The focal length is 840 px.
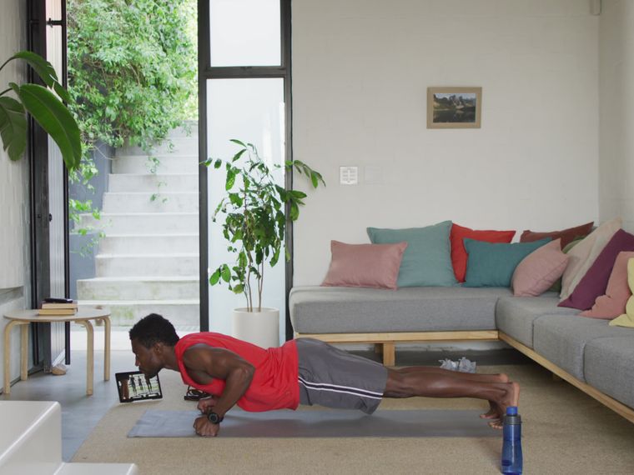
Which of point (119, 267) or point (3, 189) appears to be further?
point (119, 267)

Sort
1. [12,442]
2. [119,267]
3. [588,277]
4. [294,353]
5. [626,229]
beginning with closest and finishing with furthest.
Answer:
1. [12,442]
2. [294,353]
3. [588,277]
4. [626,229]
5. [119,267]

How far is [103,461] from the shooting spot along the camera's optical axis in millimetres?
3526

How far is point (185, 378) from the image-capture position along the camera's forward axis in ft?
12.8

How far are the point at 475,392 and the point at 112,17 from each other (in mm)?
6956

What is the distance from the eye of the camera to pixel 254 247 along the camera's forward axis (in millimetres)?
5802

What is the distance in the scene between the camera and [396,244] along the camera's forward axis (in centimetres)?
591

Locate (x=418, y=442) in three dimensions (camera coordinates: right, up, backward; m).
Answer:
(0.45, -0.92, -3.80)

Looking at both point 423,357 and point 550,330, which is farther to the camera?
point 423,357

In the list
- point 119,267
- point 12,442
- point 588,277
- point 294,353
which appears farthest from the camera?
point 119,267

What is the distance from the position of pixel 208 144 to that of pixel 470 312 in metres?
2.30

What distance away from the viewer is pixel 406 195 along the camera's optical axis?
20.6 feet

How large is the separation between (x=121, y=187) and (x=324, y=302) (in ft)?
14.4

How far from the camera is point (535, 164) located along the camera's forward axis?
20.7ft

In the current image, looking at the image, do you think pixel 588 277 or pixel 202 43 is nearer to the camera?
pixel 588 277

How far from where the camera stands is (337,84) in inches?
246

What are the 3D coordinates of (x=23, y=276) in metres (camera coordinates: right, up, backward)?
(-1.89, -0.25, -5.33)

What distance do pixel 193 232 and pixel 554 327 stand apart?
4886 millimetres

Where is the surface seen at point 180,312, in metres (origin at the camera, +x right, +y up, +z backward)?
(-1.24, -0.69, -7.62)

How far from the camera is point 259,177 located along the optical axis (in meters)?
6.22

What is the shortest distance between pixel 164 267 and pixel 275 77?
2598 millimetres

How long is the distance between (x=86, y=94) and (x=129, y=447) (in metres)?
6.25

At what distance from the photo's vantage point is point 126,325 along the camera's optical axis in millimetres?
7550
